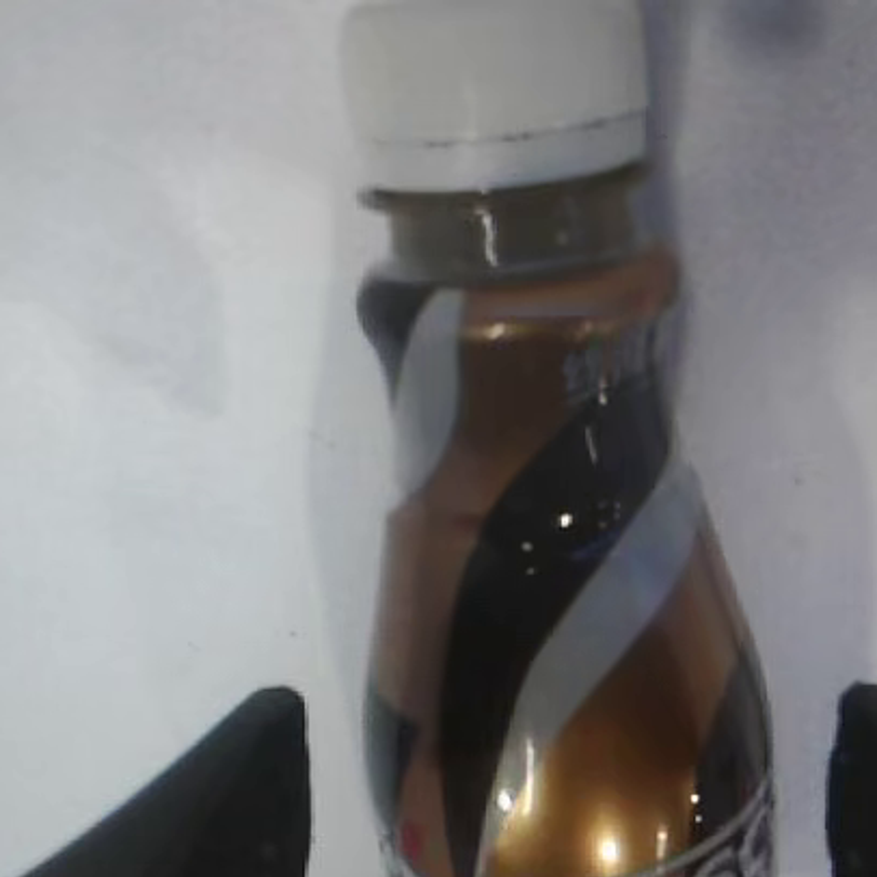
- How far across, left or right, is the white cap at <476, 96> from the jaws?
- Left: 0.010 metres.
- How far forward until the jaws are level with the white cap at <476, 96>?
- 0.011 metres.
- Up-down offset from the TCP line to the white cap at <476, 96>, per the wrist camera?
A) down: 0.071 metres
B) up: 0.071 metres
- B) up: 0.071 metres
